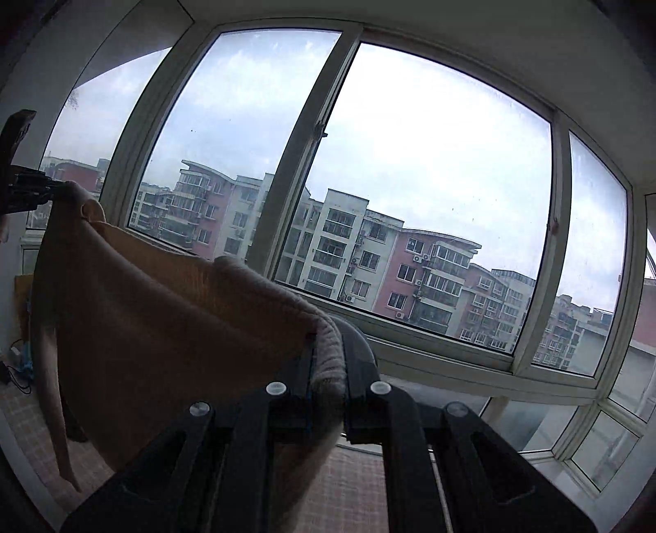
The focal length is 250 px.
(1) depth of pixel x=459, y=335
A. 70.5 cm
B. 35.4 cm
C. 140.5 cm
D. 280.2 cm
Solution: A
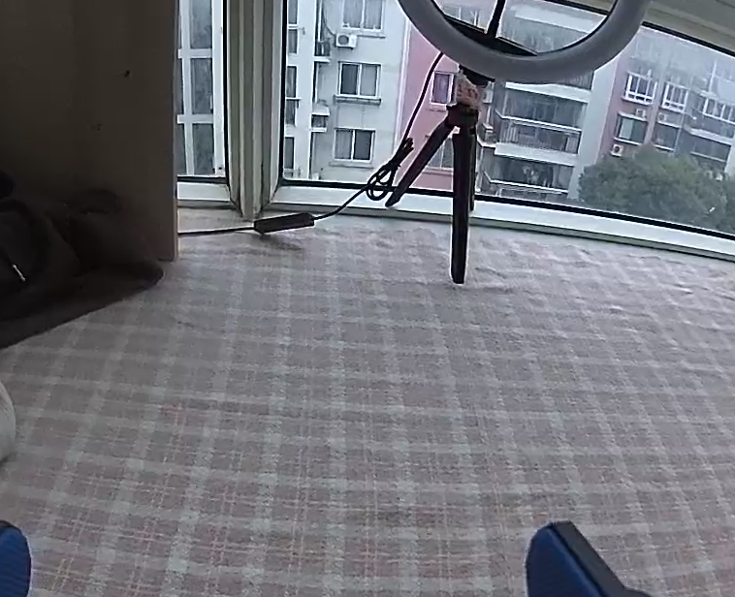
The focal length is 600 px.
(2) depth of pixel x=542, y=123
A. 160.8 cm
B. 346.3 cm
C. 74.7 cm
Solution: C
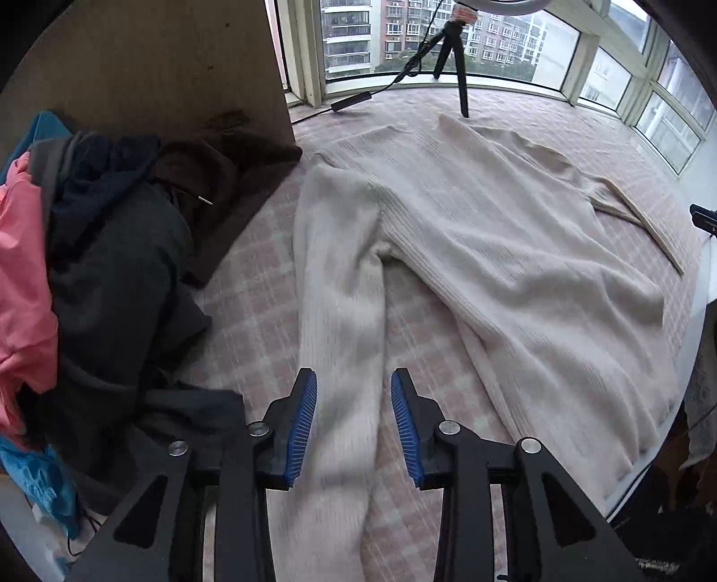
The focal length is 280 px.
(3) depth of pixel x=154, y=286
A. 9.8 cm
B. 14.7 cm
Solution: B
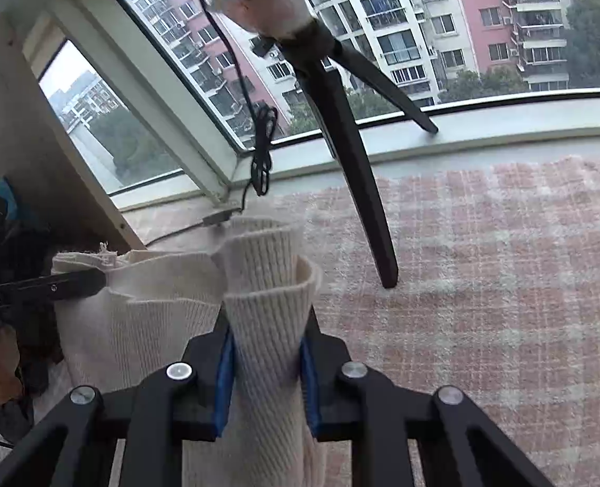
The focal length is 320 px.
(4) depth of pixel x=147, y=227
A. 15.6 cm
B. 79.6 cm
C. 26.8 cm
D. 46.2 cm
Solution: D
